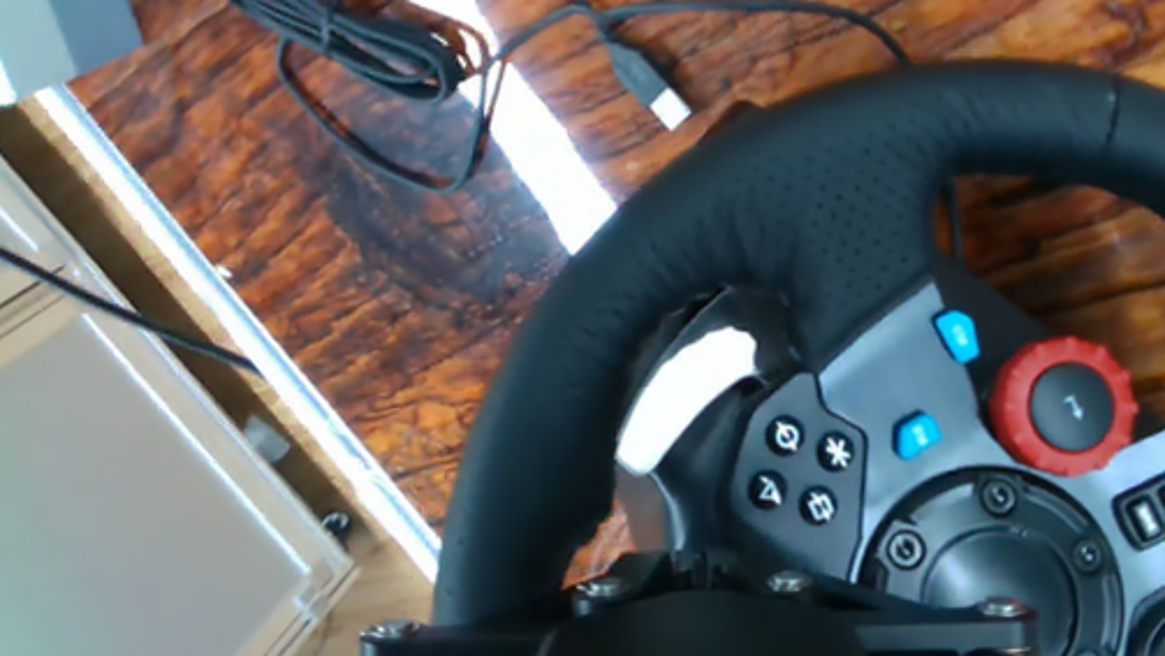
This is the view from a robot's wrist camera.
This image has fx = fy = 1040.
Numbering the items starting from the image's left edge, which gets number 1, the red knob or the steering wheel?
The steering wheel.
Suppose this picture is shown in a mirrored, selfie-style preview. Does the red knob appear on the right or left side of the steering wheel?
Left.
